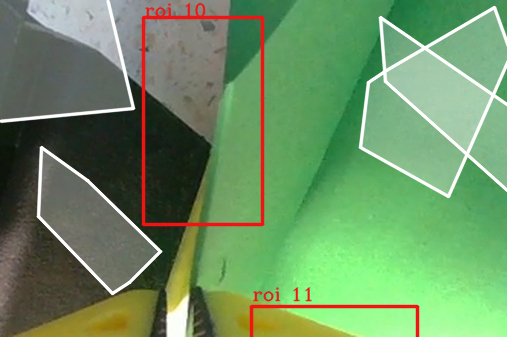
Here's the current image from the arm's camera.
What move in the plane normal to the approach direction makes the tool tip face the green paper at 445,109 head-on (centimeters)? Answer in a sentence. The offset is 5.5 centimetres to the right and 1.6 centimetres up.
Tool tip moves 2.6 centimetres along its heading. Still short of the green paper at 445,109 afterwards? Yep
